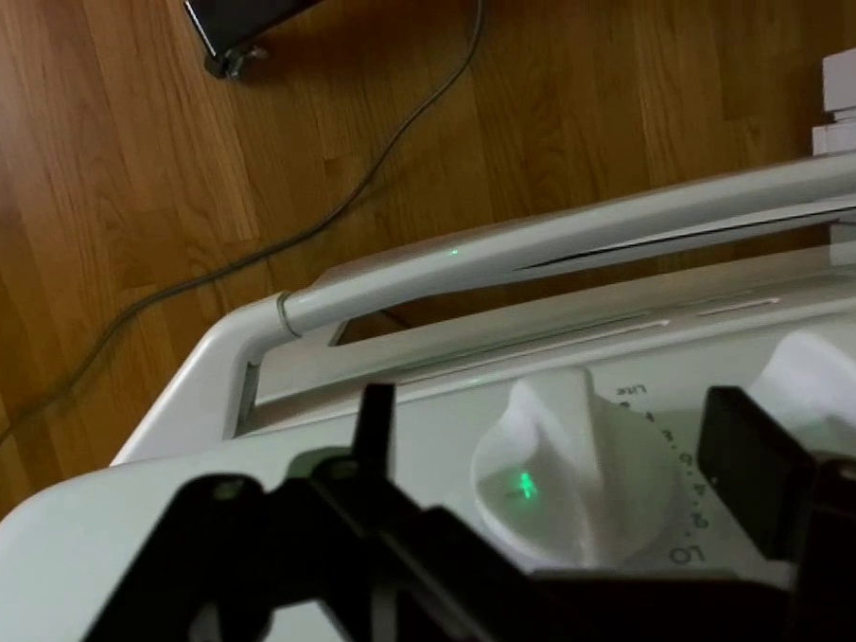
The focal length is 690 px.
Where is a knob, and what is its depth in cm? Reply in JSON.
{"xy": [574, 476], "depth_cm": 15.4}
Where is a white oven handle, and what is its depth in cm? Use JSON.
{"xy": [204, 401], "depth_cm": 26.6}
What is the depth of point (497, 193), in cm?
102.0
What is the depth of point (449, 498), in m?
0.185
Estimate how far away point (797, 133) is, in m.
1.001
